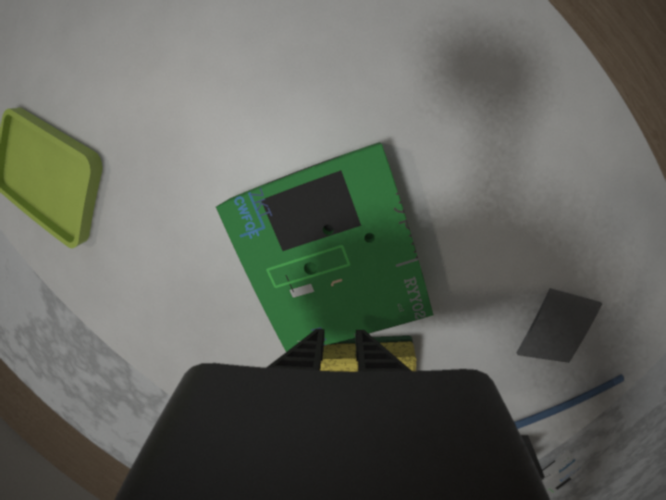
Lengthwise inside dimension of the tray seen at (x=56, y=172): 4 inches
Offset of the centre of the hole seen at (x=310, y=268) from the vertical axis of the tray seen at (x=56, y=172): 8 inches
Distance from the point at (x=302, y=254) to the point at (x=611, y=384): 11 inches
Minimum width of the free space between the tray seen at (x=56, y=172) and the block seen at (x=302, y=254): 4 inches
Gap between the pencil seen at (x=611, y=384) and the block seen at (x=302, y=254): 6 inches
